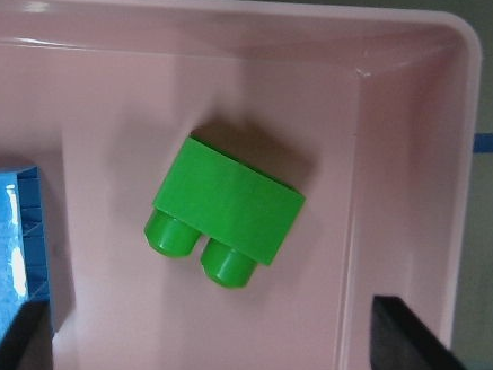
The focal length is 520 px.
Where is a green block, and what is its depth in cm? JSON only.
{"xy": [213, 196], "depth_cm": 24.5}
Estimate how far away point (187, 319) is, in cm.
28.2
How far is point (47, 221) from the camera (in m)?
0.28
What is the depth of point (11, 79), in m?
0.28
